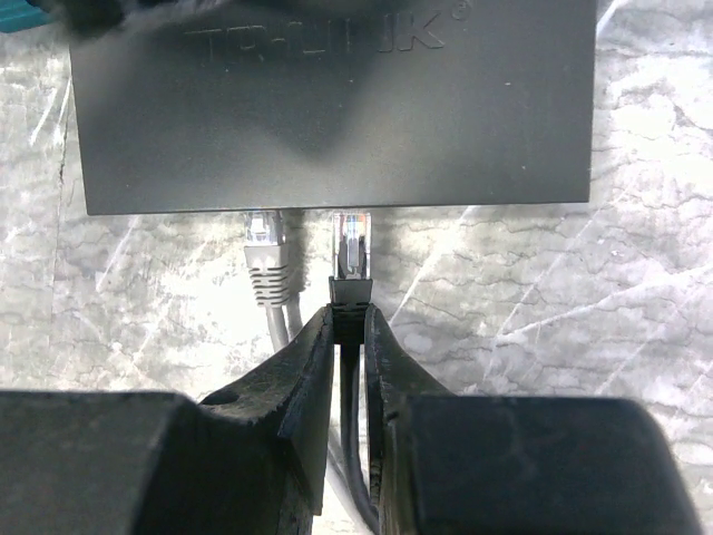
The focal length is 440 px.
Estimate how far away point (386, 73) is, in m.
0.123
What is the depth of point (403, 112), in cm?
12.4
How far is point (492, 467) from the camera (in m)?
0.031
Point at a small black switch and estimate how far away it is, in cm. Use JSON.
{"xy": [335, 112], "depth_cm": 12.6}
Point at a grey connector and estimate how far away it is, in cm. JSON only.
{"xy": [265, 254], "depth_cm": 14.6}
